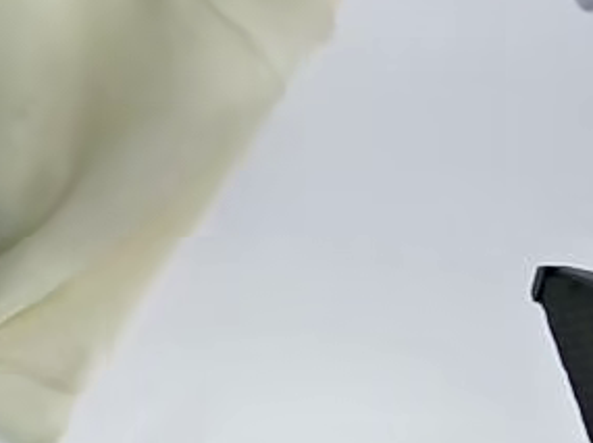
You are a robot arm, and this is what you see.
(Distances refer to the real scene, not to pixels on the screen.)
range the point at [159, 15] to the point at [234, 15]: 1.7 cm
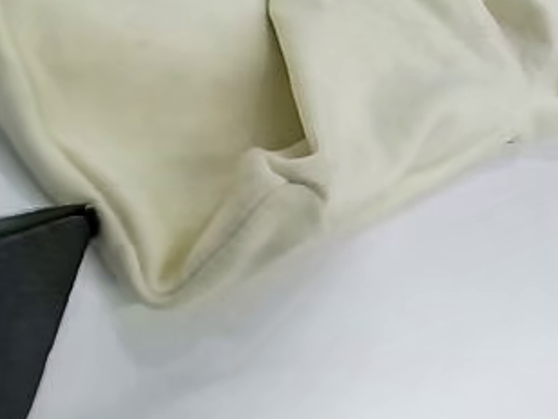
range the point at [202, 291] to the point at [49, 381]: 2.7 cm
